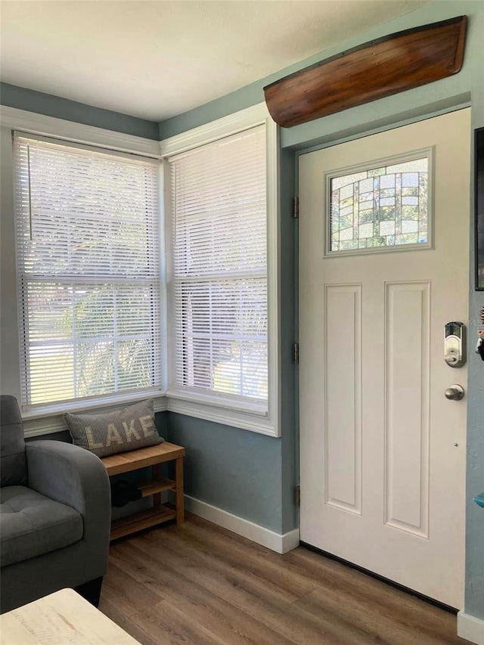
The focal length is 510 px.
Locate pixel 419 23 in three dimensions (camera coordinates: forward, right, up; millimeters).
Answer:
(1983, 686, 1158)

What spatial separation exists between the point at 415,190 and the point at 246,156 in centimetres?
98

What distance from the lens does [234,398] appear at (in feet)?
9.50

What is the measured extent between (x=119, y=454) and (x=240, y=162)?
1.75 meters

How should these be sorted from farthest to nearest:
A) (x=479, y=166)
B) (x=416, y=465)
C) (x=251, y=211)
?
(x=251, y=211) > (x=416, y=465) > (x=479, y=166)

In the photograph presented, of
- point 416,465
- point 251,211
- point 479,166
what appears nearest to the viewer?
point 479,166

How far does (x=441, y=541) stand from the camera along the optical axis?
214cm

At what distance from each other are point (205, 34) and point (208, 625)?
95.8 inches

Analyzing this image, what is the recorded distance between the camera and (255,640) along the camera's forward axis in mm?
1984

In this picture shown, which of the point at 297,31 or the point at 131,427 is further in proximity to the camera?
the point at 131,427

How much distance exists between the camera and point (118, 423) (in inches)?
114

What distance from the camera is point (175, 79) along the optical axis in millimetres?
2592

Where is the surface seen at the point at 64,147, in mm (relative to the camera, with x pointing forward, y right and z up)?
(2832, -979, 968)

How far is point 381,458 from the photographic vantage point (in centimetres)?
233

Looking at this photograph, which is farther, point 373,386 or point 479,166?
point 373,386

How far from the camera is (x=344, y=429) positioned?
8.15 ft

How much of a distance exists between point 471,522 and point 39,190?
257cm

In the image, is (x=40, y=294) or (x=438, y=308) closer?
(x=438, y=308)

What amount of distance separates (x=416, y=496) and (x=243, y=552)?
0.98m

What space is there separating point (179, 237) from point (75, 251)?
0.65 metres

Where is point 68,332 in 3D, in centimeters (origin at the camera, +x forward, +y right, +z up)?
(287, -97, -6)

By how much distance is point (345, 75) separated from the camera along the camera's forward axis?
7.06ft

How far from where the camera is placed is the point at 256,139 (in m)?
2.70
